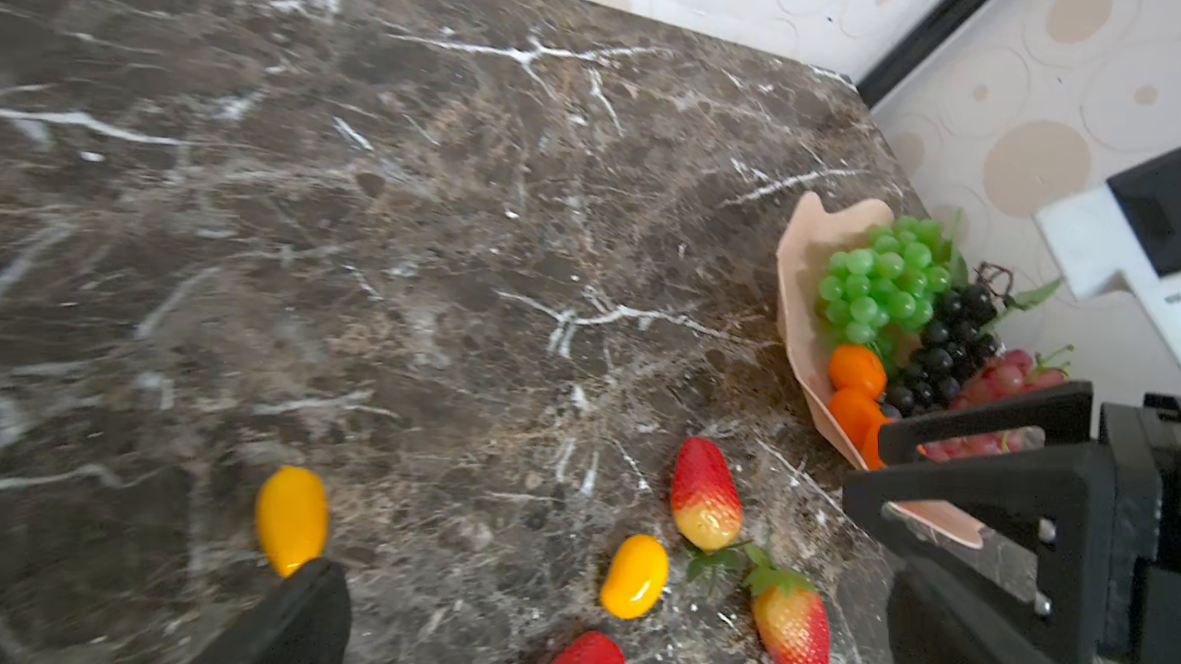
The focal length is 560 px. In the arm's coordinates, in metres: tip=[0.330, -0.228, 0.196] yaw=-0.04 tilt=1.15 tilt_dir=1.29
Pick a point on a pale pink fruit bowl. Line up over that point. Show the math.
Pale pink fruit bowl: pixel (804, 262)
Going straight down, the gripper lands at: (397, 662)
Offset right in the picture ≈ 0.252 m
Offset up in the picture ≈ 0.254 m
Picture right, in the arm's axes = (cos(yaw), sin(yaw)) = (cos(-0.04), sin(-0.04)) = (0.999, -0.040)
Picture up, in the arm's axes = (-sin(yaw), cos(yaw)) = (0.040, 0.999)
Move = offset right × picture right + offset up × picture up = 0.252 × (0.999, -0.040) + 0.254 × (0.040, 0.999) = (0.262, 0.244) m
Goal = tip + move = (0.330, -0.228) + (0.262, 0.244) = (0.592, 0.016) m
Length of the move = √(0.262² + 0.244²) = 0.358 m
Lined up before the move (within 0.02 m)? 0.358 ≥ 0.02, so no
